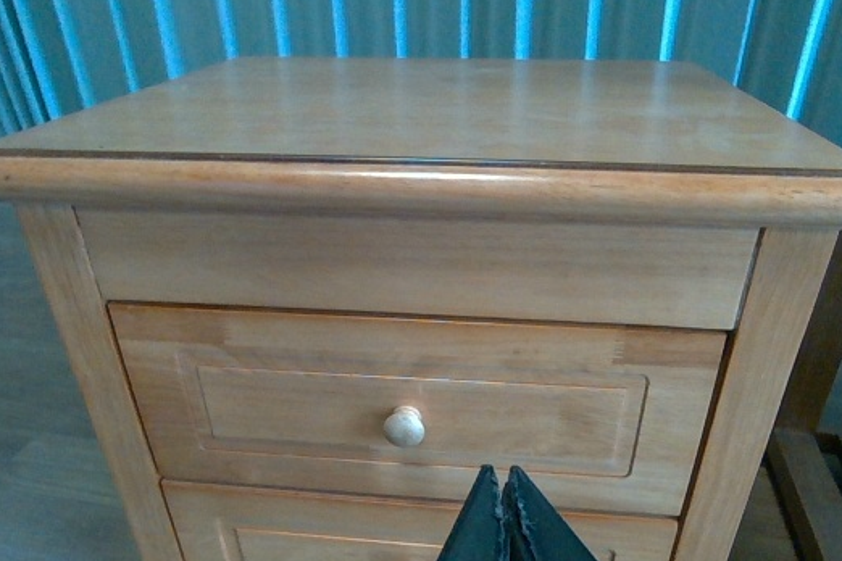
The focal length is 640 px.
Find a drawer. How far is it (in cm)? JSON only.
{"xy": [255, 397], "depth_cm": 41.4}
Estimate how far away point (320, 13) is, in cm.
147.8
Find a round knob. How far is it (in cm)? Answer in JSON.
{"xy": [405, 429], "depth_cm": 39.1}
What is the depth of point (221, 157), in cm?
33.0
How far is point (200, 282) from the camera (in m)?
0.371
